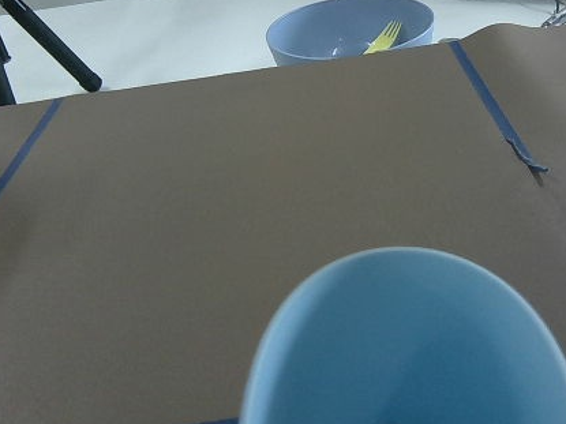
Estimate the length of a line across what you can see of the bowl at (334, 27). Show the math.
True span ≈ 19.6 cm
Opposite edges: (266, 38), (432, 14)
Apparent span = sqrt((432 - 266)^2 + (38 - 14)^2) = 168 px
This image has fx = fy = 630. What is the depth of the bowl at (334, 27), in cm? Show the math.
Distance from the camera = focal length * true span / apparent span = 630 * 19.6 / 168 = 73.5 cm
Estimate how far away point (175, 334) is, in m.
0.346
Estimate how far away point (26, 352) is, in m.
0.347
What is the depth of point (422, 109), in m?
0.529
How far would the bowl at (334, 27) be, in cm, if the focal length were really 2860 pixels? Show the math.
Distance from the camera = focal length * true span / apparent span = 2860 * 19.6 / 168 = 333.7 cm
